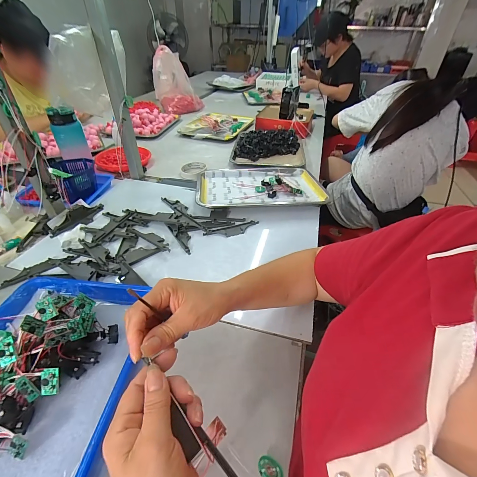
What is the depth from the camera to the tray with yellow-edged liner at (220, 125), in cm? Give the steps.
Opposite edges: (177, 131), (254, 118)
Physical span across the view: about 35.3 cm
Apparent span = sqrt((254 - 177)^2 + (131 - 118)^2) = 78 px
Focal length: about 260 px
Depth = focal length * physical span / apparent span = 260 * 35.3 / 78 = 117.7 cm
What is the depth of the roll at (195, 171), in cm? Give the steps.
Opposite edges: (180, 168), (206, 168)
Physical span across the view: about 8.3 cm
Apparent span = 206 - 180 = 26 px
Depth = focal length * physical span / apparent span = 260 * 8.3 / 26 = 83.0 cm
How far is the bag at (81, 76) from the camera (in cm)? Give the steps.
Opposite edges: (87, 25), (87, 113)
Physical span across the view: about 20.6 cm
Apparent span = 113 - 25 = 88 px
Depth = focal length * physical span / apparent span = 260 * 20.6 / 88 = 60.9 cm
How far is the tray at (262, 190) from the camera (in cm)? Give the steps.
Opposite edges: (196, 193), (324, 189)
Physical span across the view: about 36.6 cm
Apparent span = sqrt((324 - 196)^2 + (193 - 189)^2) = 128 px
Depth = focal length * physical span / apparent span = 260 * 36.6 / 128 = 74.3 cm
